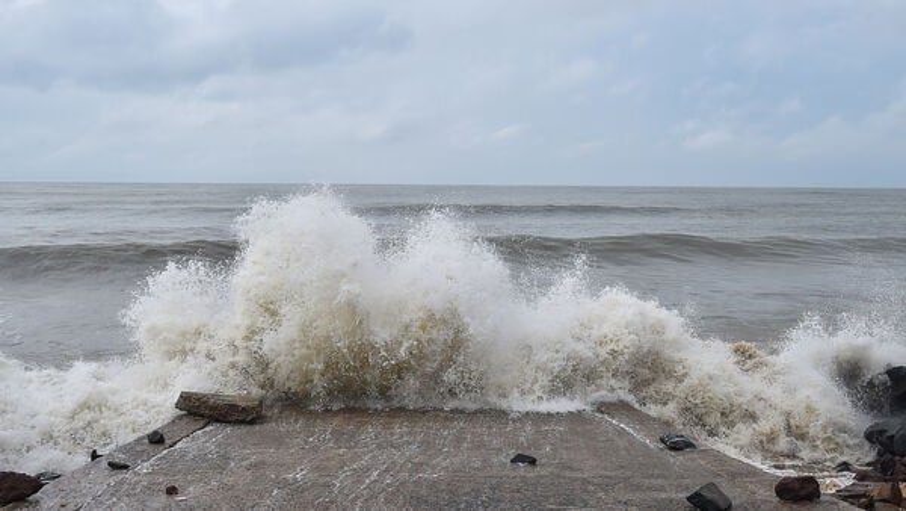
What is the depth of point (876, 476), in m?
4.879
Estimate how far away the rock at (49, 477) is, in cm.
461.3
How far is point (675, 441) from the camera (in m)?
4.812
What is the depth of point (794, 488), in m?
3.832
